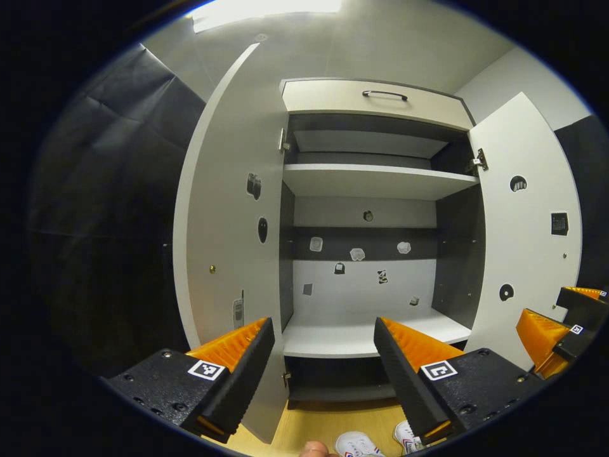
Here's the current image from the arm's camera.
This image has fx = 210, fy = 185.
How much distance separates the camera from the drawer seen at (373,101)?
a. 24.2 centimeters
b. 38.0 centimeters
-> b
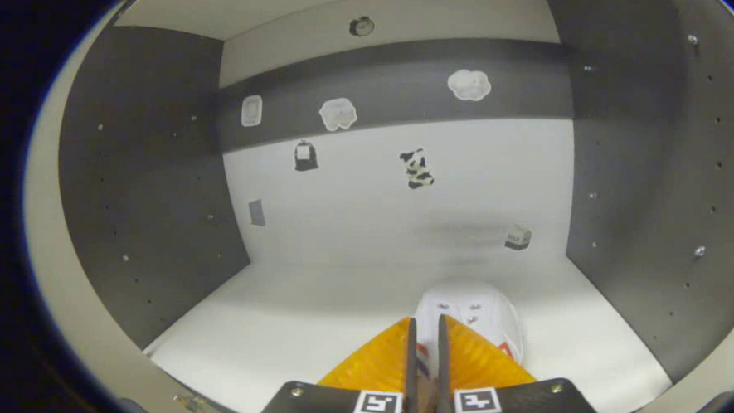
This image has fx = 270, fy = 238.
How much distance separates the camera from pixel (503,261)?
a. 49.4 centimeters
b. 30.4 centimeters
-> b
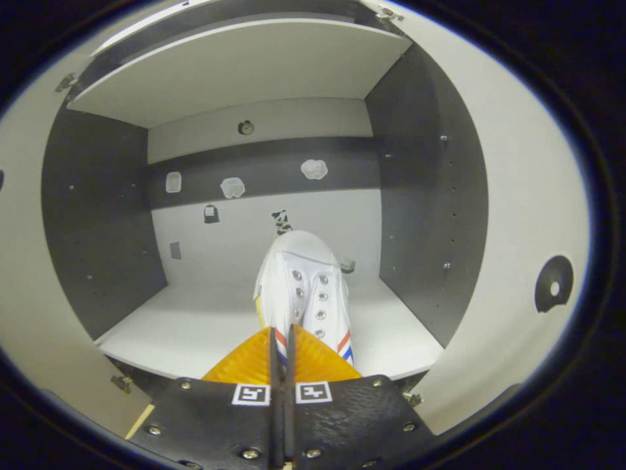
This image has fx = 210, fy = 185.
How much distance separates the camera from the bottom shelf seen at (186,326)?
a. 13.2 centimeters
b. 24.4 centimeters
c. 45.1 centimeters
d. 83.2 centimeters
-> b
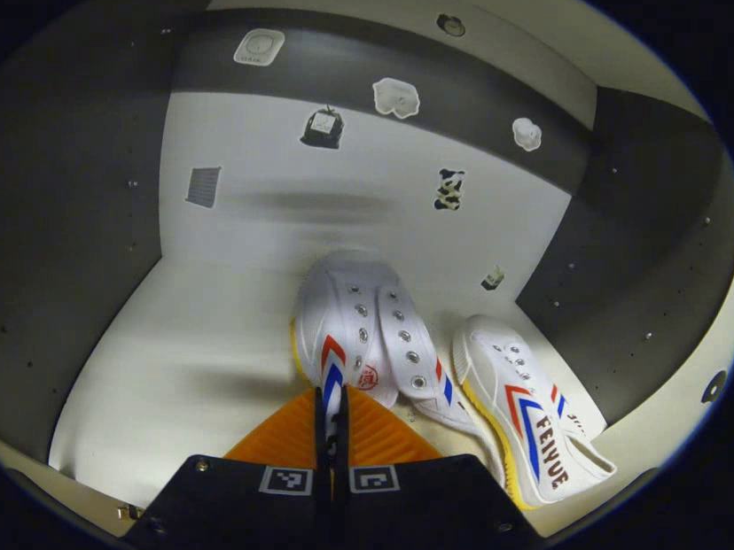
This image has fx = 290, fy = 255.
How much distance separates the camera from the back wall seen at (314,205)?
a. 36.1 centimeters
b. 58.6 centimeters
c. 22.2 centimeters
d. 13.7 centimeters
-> c
